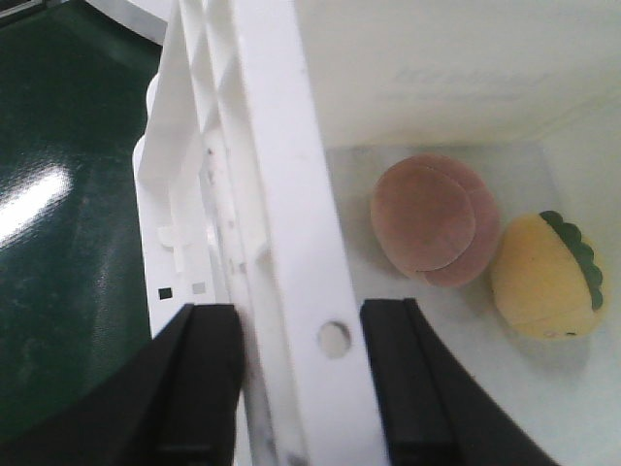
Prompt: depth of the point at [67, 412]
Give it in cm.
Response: ~7.1 cm.

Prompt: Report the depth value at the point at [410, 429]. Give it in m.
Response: ~0.072 m.

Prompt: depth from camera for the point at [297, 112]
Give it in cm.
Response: ~9.6 cm.

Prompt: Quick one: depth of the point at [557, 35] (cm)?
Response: ~25.9 cm.

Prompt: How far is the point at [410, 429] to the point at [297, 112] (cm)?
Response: ~6.0 cm.

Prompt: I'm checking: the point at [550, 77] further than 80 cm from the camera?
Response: No.

